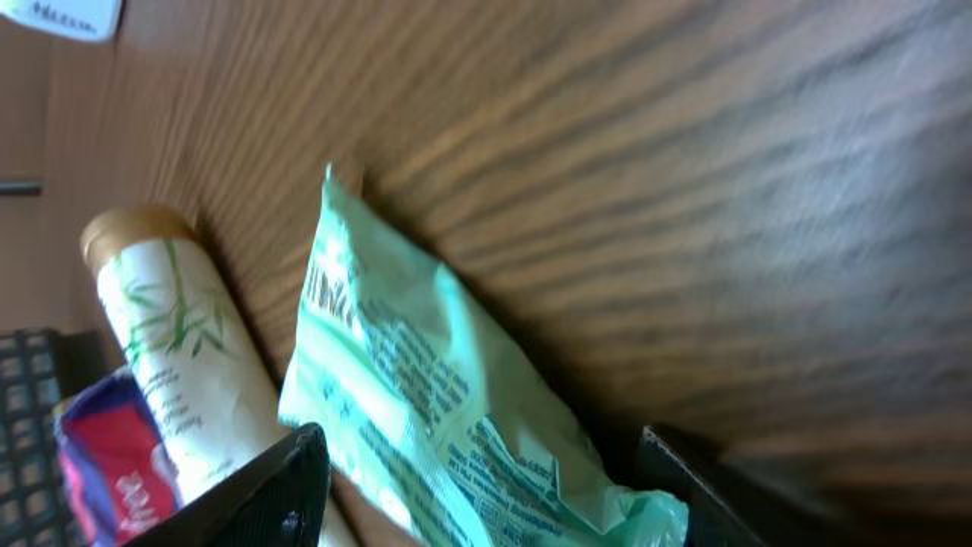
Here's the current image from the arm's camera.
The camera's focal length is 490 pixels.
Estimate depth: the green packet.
3.7 in
